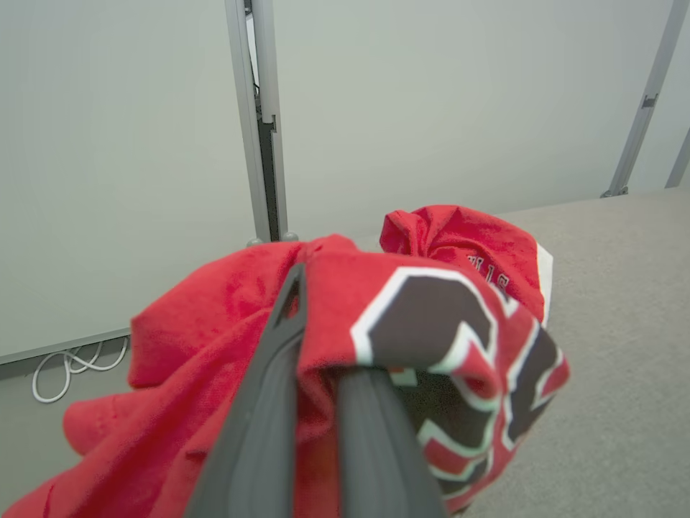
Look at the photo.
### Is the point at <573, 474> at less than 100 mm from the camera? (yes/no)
no

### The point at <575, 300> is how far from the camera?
From the viewpoint of this photo, the point at <575, 300> is 379 mm away.

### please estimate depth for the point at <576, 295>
The estimated depth of the point at <576, 295> from the camera is 386 mm.

